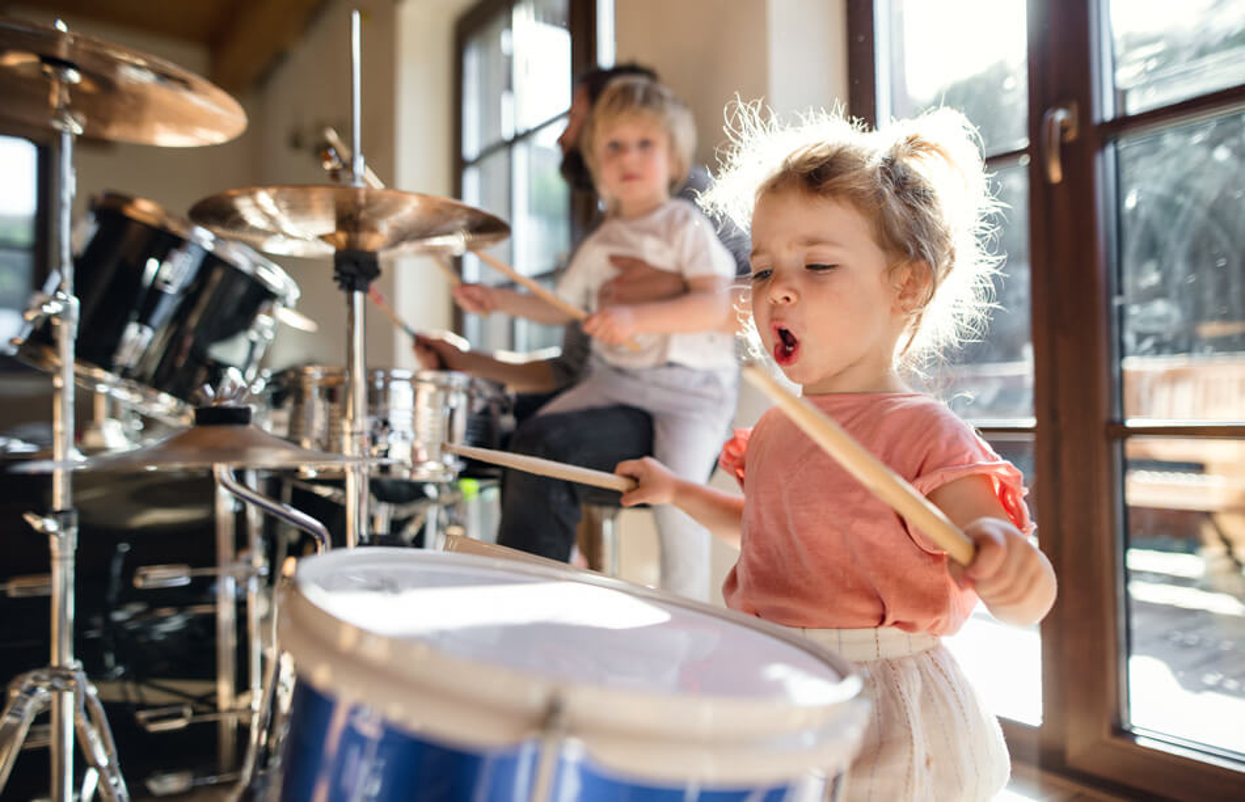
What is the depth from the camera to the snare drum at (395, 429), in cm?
133.5
